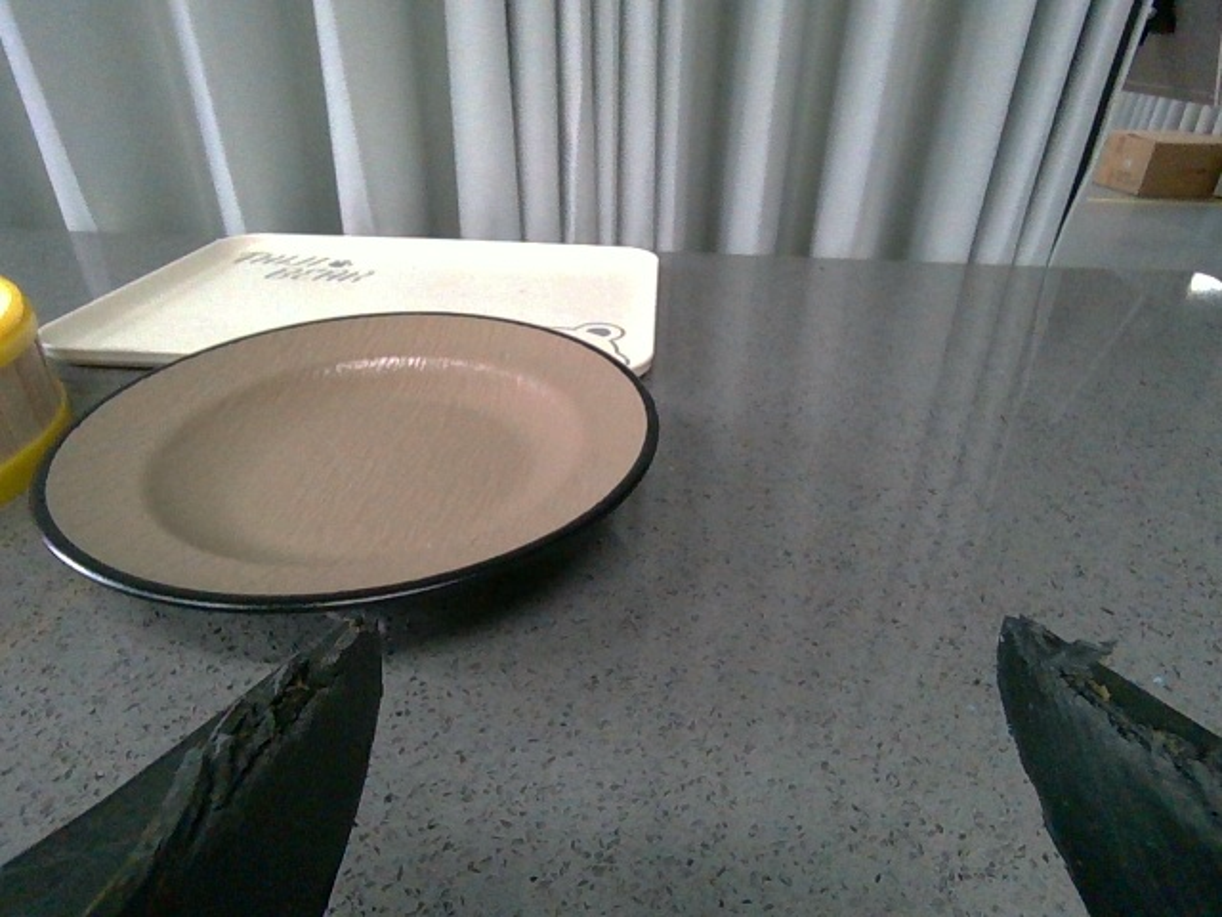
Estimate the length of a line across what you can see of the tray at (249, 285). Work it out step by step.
True size ≈ 39.0 cm
Edges: (98, 298), (656, 306)
Size in the image = √((656 − 98)² + (306 − 298)²) = 558 px
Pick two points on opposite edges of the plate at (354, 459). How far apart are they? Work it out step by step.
True size ≈ 21.3 cm
Edges: (35, 508), (656, 414)
Size in the image = √((656 − 35)² + (508 − 414)²) = 628 px
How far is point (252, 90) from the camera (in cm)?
67.0
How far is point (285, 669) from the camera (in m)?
0.084
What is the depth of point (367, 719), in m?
0.094
